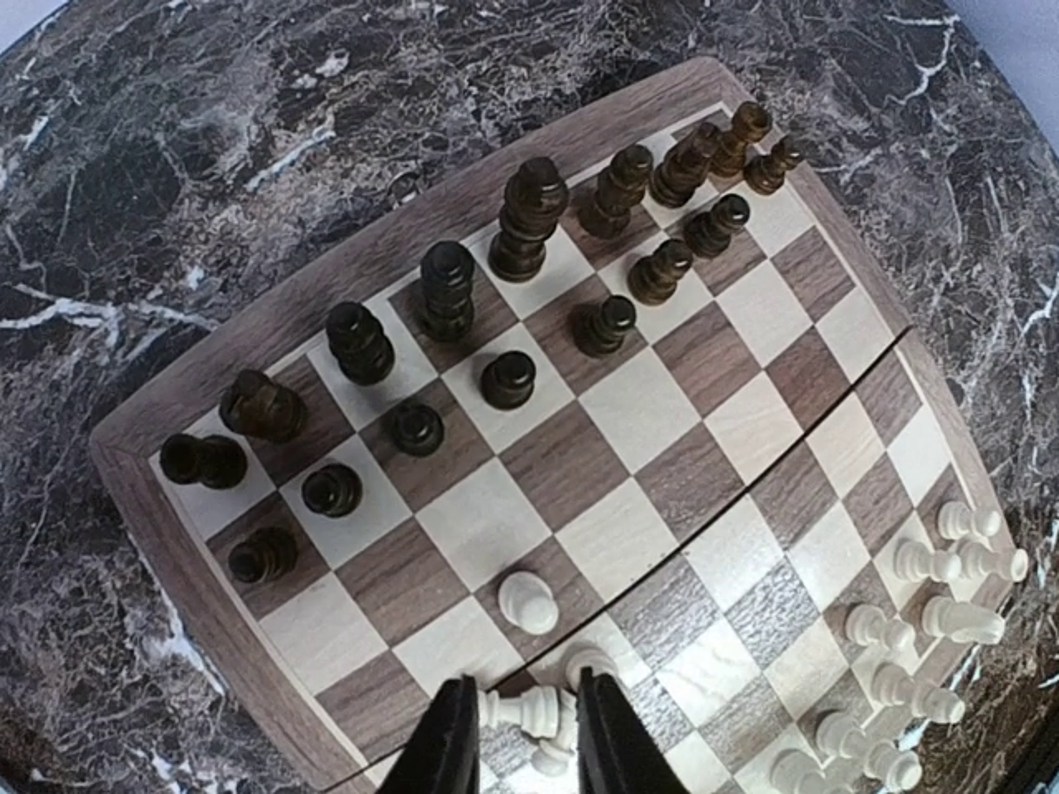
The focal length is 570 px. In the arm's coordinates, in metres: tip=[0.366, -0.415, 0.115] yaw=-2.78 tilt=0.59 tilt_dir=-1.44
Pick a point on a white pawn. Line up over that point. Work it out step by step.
White pawn: at (527, 602)
Where the gripper would land: (490, 615)
Gap right in the picture ≈ 0.010 m
Gap up in the picture ≈ 0.006 m
Picture right, in the arm's axes = (cos(yaw), sin(yaw)) = (cos(-2.78), sin(-2.78)) = (-0.935, -0.354)
Picture up, in the arm's axes = (-sin(yaw), cos(yaw)) = (0.354, -0.935)
Move = gap right × picture right + gap up × picture up = 0.010 × (-0.935, -0.354) + 0.006 × (0.354, -0.935) = (-0.007, -0.009) m
New position = tip + move = (0.366, -0.415) + (-0.007, -0.009) = (0.359, -0.424) m
Length of the move = √((-0.007)² + (-0.009)²) = 0.011 m
Lined up before the move (within 0.02 m)? 0.011 < 0.02, so yes
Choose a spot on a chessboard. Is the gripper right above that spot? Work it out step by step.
Chessboard: at (712, 487)
Where the gripper would land: (490, 615)
Gap right in the picture ≈ 0.073 m
Gap up in the picture ≈ 0.038 m
Picture right, in the arm's axes = (cos(yaw), sin(yaw)) = (cos(-2.78), sin(-2.78)) = (-0.935, -0.354)
Picture up, in the arm's axes = (-sin(yaw), cos(yaw)) = (0.354, -0.935)
Move = gap right × picture right + gap up × picture up = 0.073 × (-0.935, -0.354) + 0.038 × (0.354, -0.935) = (-0.055, -0.061) m
New position = tip + move = (0.366, -0.415) + (-0.055, -0.061) = (0.311, -0.476) m
Length of the move = √((-0.055)² + (-0.061)²) = 0.082 m
Lined up (within 0.02 m)? 0.082 ≥ 0.02, so no
